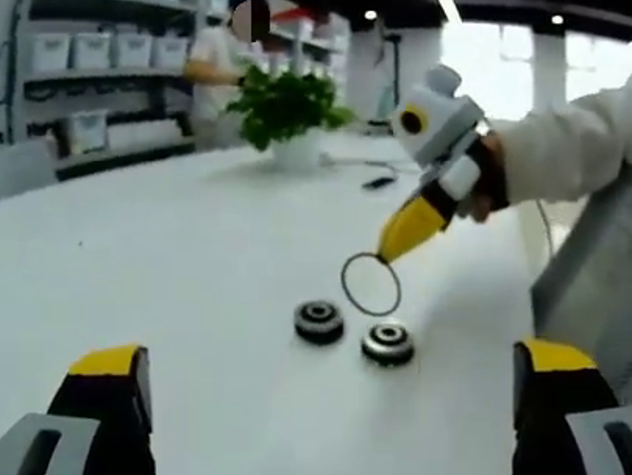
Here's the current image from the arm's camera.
Measured from the camera, the spot at pixel (181, 357) is 9.7 in away.
Out of the wheels located at (319, 321) and the spot at pixel (495, 50), closest to the camera is the wheels located at (319, 321).
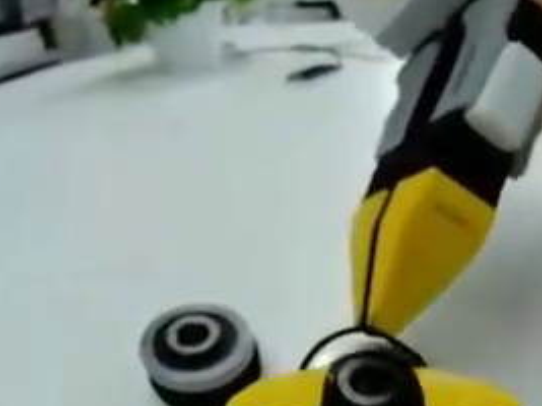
Measured from the camera, the small metal wheel located at (374, 378) is 5.1 in away.
Out of the spot at pixel (273, 100) and the spot at pixel (299, 342), closest to the camera is the spot at pixel (299, 342).
